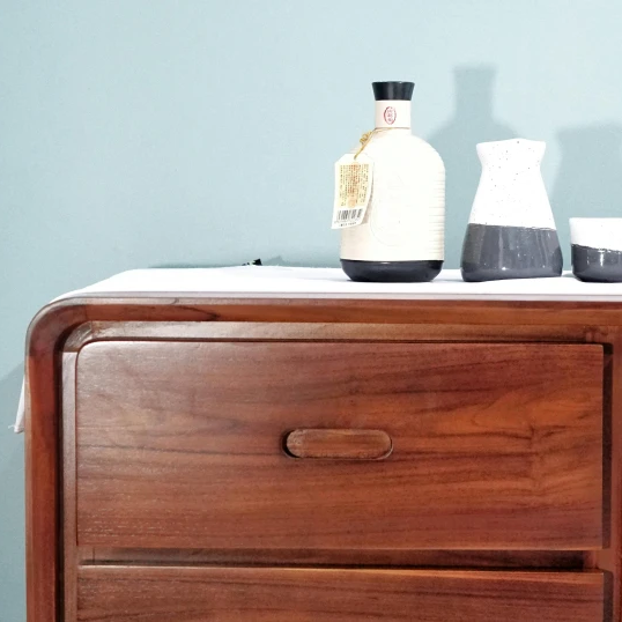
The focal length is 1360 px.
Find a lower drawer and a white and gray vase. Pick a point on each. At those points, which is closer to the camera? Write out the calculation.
Lower drawer: pixel (332, 594), depth: about 119.5 cm
White and gray vase: pixel (511, 216), depth: about 135.3 cm
Compare the depths: 119.5 < 135.3
Answer: lower drawer
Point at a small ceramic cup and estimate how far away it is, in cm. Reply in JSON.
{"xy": [607, 249], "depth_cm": 132.7}
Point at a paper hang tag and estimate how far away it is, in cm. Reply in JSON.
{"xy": [352, 190], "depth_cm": 133.2}
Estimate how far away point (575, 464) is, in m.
1.19
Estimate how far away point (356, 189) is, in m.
1.33
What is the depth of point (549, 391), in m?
1.19
